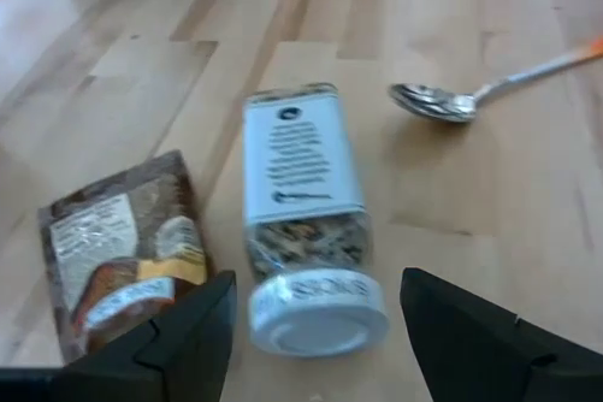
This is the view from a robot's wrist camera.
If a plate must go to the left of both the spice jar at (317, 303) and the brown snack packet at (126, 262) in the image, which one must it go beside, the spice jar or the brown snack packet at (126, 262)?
the brown snack packet
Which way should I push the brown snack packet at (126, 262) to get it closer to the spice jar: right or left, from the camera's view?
right
